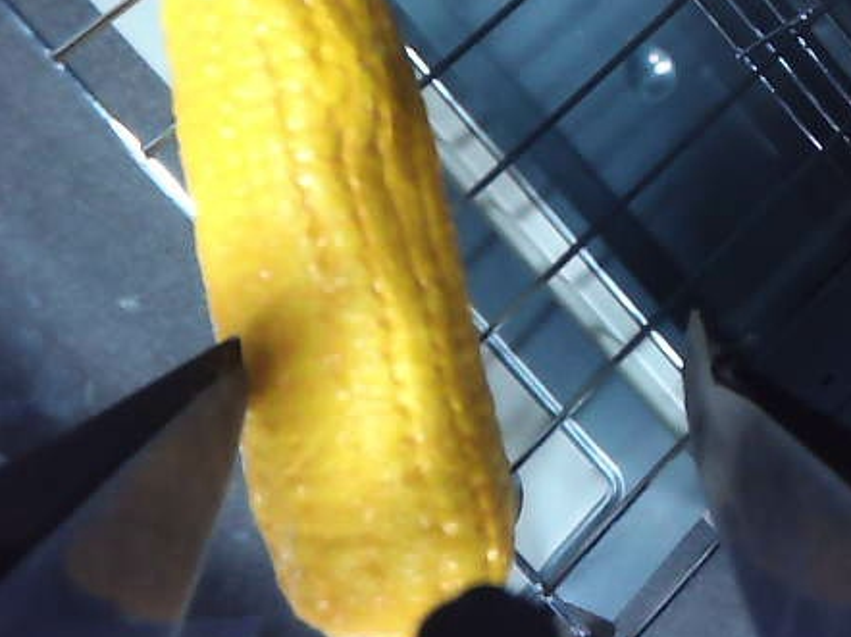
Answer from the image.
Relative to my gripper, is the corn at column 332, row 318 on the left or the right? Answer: Left, I think.
